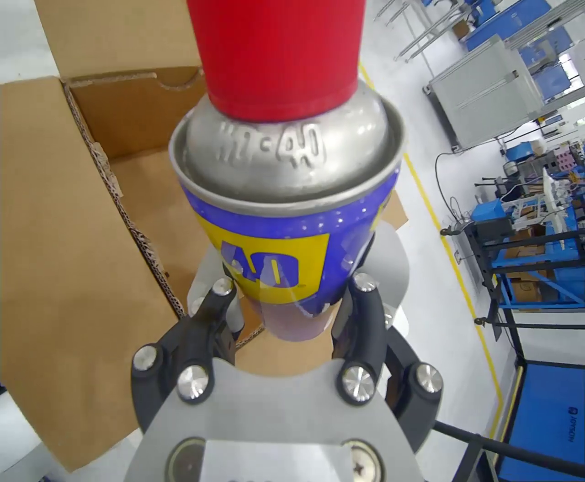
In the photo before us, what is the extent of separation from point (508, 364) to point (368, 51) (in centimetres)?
398.5

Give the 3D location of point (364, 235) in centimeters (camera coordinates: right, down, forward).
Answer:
(2.5, 0.1, 6.8)

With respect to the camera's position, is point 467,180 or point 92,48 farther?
point 467,180

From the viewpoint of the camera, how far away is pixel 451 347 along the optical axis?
176.4cm

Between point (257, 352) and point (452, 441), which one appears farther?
point (452, 441)

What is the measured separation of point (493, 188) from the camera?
3.20m

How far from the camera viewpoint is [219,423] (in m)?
0.05

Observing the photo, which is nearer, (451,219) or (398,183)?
(398,183)

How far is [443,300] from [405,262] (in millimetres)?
2283

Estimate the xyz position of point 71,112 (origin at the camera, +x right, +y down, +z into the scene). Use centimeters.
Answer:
(-19.3, -11.0, 18.1)

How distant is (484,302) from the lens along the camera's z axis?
2.29m

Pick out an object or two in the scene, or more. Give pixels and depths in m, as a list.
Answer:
- red cap (279, 54): 0.040 m
- spray can (292, 213): 0.050 m

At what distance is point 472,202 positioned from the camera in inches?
105.98

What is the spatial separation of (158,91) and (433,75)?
13.401 ft

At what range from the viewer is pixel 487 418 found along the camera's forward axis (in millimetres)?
1892

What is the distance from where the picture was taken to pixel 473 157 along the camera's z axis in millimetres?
3160

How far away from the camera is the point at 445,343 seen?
1732mm

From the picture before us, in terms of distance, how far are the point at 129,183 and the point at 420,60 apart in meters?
4.18
